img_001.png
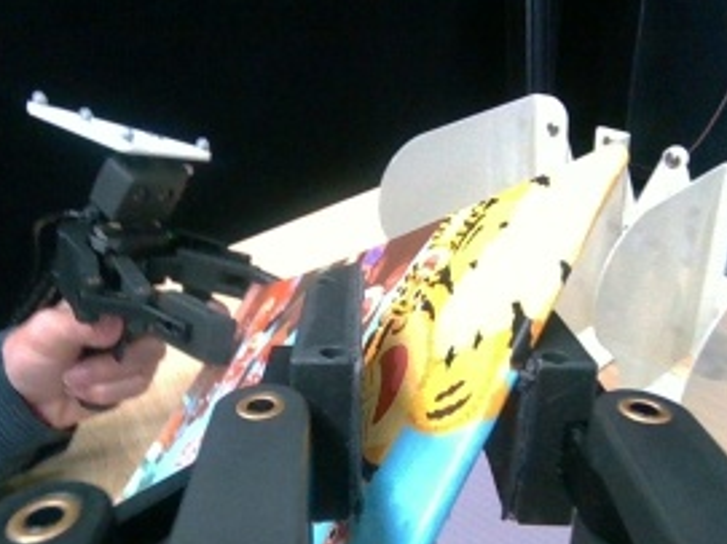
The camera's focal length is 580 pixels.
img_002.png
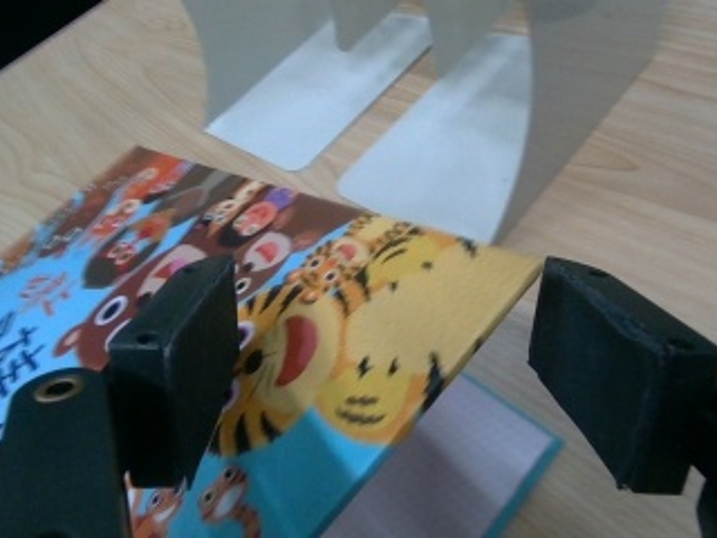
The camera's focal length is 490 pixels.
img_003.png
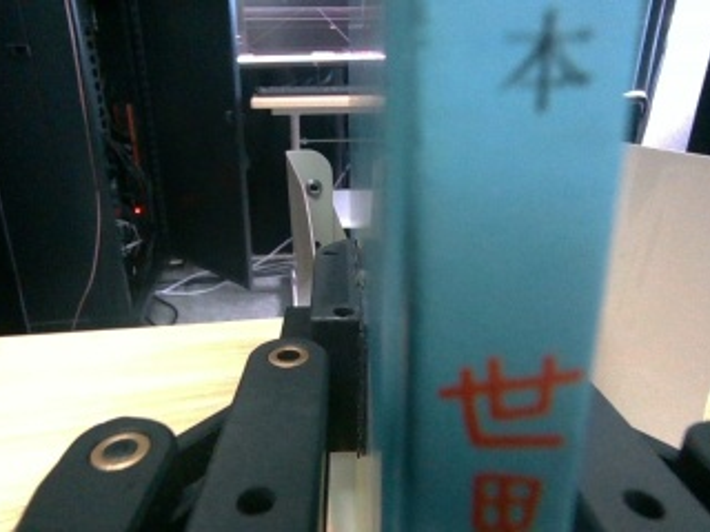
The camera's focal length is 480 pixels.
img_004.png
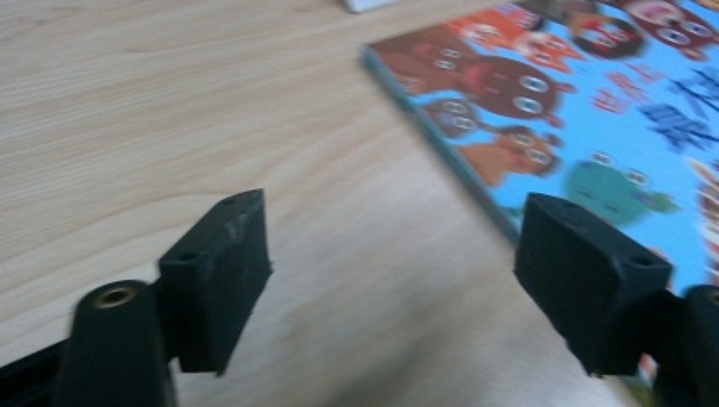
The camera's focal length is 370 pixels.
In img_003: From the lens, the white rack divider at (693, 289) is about 253mm away.
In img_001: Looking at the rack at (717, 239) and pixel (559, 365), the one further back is the rack at (717, 239).
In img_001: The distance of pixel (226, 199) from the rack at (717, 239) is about 961mm.
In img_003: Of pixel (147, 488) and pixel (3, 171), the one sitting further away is pixel (3, 171).
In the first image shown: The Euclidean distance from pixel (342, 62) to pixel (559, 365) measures 1182mm.
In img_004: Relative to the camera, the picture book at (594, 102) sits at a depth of 176mm.
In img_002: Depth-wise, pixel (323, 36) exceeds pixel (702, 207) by 134mm.
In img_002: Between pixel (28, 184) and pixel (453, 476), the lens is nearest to pixel (453, 476).
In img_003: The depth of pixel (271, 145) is 1797mm.
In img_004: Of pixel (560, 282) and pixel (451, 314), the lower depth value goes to pixel (560, 282).
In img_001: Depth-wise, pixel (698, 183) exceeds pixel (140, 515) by 235mm.
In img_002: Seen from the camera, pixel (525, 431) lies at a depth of 150mm.
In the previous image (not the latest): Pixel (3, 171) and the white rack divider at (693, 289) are 1391mm apart.
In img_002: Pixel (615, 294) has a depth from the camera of 83mm.
